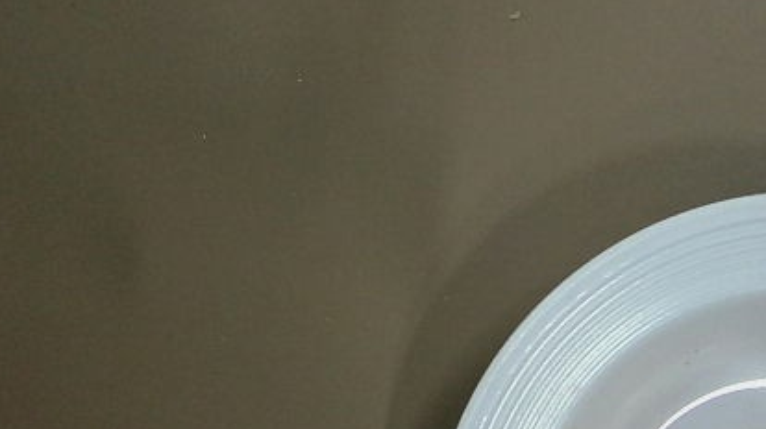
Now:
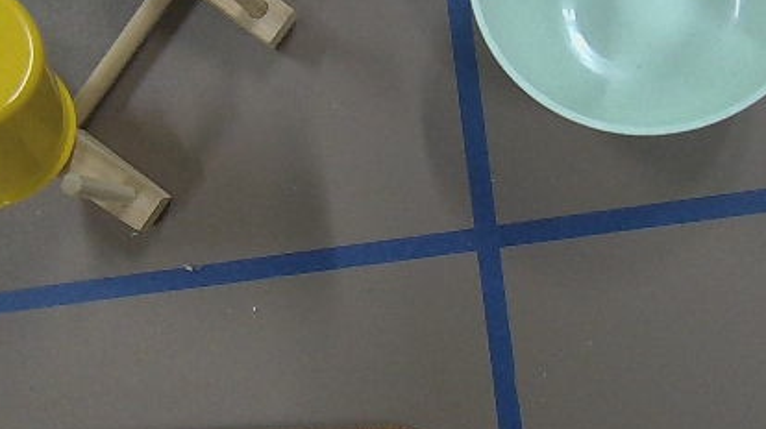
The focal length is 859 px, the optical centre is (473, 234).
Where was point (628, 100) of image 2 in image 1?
out of view
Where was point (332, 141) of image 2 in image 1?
out of view
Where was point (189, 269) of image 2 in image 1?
out of view
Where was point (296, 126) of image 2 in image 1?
out of view
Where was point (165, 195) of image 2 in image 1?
out of view
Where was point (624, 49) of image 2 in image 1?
out of view
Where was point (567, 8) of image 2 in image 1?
out of view
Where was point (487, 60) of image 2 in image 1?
out of view
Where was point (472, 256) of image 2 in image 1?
out of view
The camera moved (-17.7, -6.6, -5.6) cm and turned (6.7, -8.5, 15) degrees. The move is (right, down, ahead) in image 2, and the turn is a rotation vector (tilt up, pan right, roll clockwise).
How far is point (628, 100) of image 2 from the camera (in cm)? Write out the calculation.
Same point in image 1: out of view, so can't triangulate
Estimated depth ~ 35.0 cm
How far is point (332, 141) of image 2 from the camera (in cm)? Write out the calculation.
Same point in image 1: out of view, so can't triangulate
Estimated depth ~ 38.7 cm
